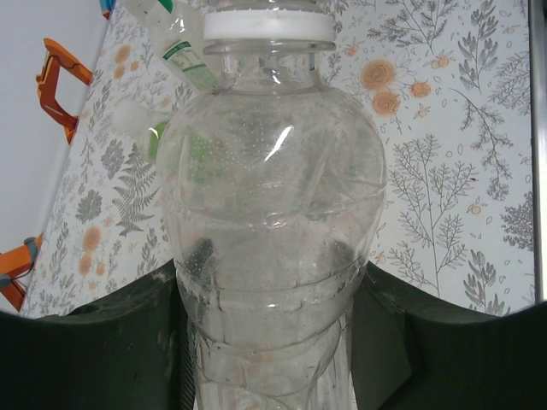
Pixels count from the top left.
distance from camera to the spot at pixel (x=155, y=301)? 8.2 cm
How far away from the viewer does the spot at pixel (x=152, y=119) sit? 34.2 cm
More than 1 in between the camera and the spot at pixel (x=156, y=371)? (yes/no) yes
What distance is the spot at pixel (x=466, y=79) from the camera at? 35.2 cm
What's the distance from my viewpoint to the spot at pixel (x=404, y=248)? 33.4 cm
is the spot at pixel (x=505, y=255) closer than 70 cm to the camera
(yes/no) yes
